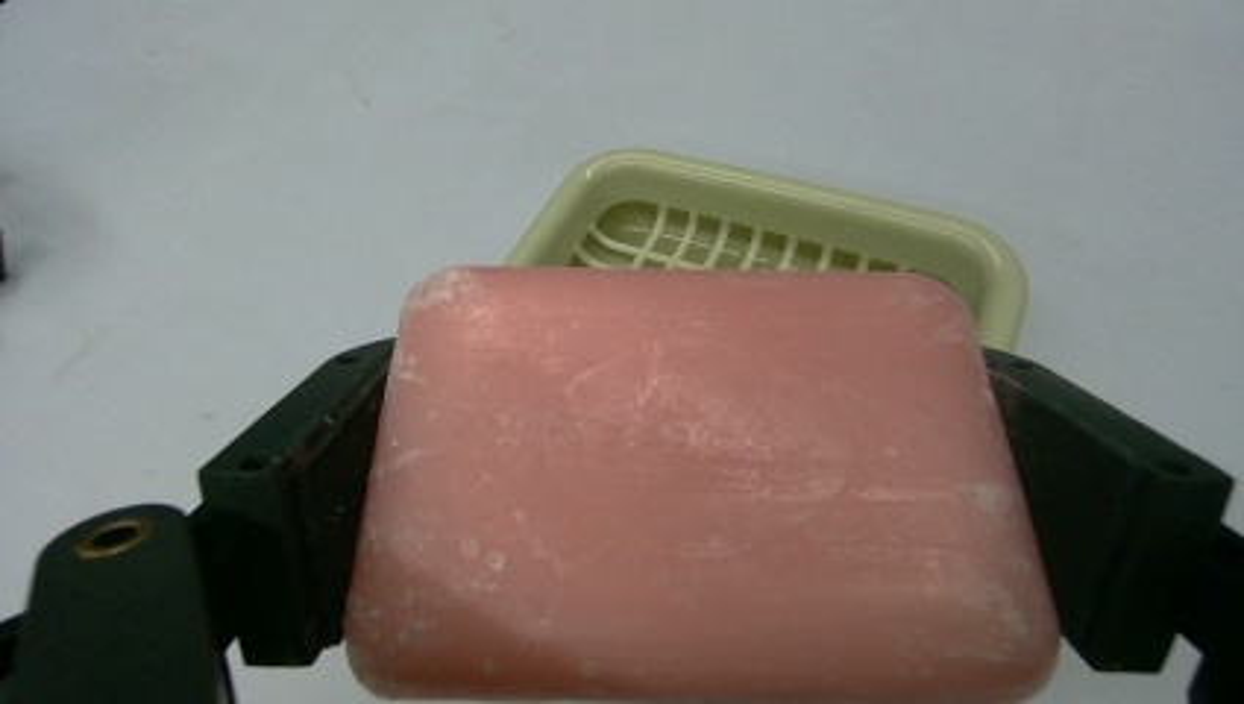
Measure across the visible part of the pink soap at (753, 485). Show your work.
Actual span ≈ 6.9 cm
Opposite edges: (371, 485), (1016, 485)
Span in pixels = 1016 − 371 = 645 px
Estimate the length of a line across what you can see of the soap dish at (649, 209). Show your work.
Actual span ≈ 11.9 cm
Opposite edges: (550, 203), (1025, 284)
Span in pixels = √((1025 − 550)² + (284 − 203)²) = 482 px
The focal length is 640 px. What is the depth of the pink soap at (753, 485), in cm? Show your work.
Distance = focal length × actual span / span in pixels = 640 × 6.9 / 645 = 6.8 cm
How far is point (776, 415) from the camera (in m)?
0.069
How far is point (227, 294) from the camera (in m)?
0.232
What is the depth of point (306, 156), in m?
0.267
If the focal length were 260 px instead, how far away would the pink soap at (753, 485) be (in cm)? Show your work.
Distance = focal length × actual span / span in pixels = 260 × 6.9 / 645 = 2.8 cm
